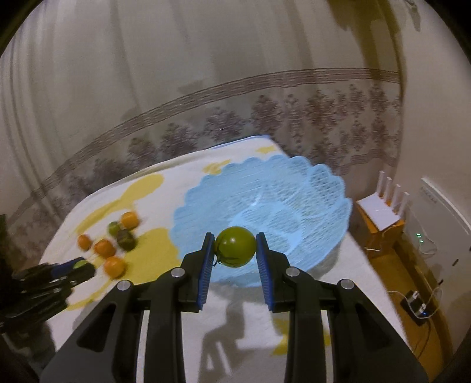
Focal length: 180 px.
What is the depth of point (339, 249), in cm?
18.2
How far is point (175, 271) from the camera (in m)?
0.078
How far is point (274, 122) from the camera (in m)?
0.580
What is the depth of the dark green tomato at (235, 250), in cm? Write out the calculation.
True size ≈ 2.8 cm
Edge pixels: (235, 226), (235, 267)
Apparent size = 267 − 226 = 41 px
Distance = focal length × true size ÷ apparent size = 180 × 2.8 ÷ 41 = 12.3 cm
